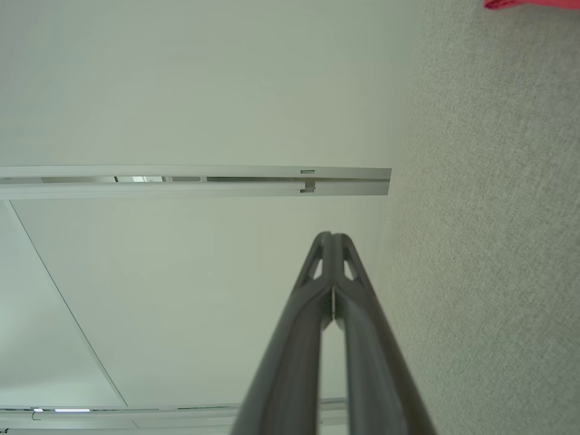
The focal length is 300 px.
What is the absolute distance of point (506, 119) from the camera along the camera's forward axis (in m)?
0.170

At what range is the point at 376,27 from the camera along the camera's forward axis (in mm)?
475

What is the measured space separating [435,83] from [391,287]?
271 millimetres

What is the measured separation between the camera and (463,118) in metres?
0.220

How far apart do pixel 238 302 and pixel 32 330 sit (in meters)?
0.500

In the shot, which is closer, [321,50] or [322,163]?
[321,50]

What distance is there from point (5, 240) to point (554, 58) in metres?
0.857

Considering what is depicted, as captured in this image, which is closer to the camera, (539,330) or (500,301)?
(539,330)

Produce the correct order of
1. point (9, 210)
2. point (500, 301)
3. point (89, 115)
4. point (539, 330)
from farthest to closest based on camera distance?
1. point (9, 210)
2. point (89, 115)
3. point (500, 301)
4. point (539, 330)

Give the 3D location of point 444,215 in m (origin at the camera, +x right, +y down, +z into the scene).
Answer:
(0.135, -0.001, 0.250)

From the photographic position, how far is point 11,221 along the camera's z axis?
1.972 feet

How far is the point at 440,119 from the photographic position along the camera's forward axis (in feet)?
0.854

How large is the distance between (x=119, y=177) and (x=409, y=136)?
1.598ft

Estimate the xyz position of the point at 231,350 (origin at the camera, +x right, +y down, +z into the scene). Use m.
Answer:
(-0.143, 0.329, 0.755)

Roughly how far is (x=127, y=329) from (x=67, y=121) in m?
0.466

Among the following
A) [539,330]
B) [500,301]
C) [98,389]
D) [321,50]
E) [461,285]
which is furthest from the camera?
[98,389]

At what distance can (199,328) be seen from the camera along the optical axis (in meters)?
0.719

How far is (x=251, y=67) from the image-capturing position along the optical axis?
465mm

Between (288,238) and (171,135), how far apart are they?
0.278 metres

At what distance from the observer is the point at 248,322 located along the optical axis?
71.0 centimetres

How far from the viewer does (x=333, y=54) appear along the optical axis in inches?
17.79

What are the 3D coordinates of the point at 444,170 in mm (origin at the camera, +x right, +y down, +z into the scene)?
(137, -41, 250)

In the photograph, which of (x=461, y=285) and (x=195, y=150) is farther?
(x=195, y=150)
